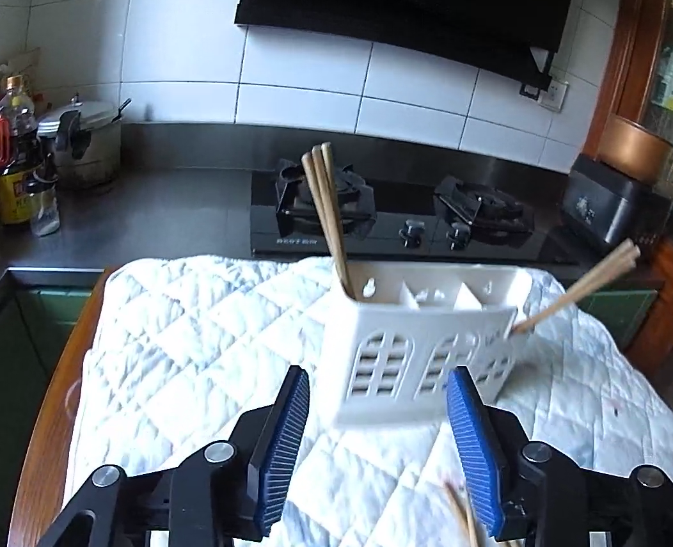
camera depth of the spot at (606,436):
0.348 m
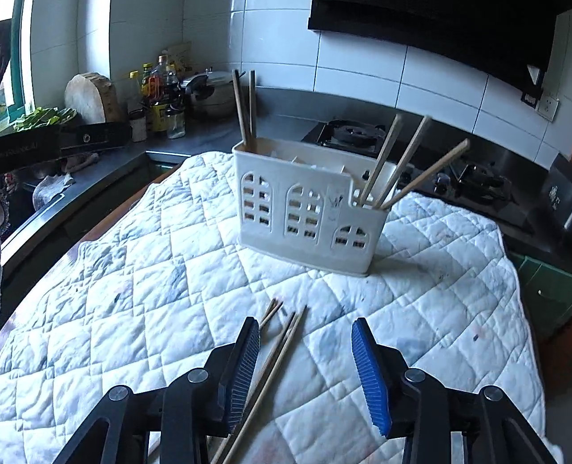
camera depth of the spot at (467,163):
0.718 m
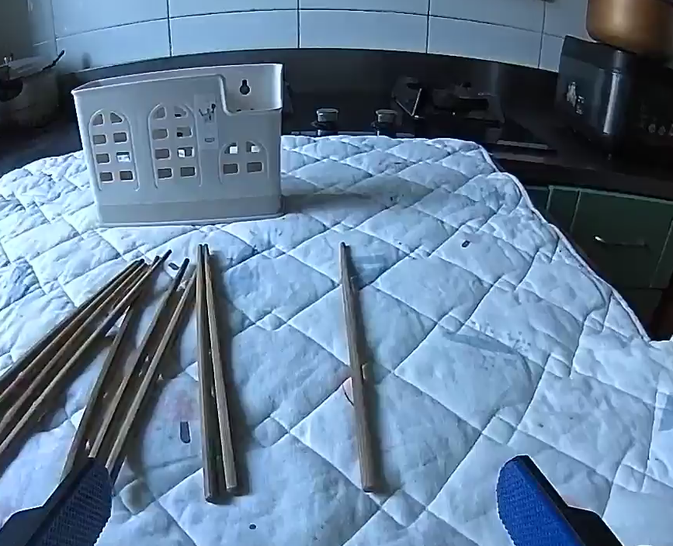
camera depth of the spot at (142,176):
0.413 m
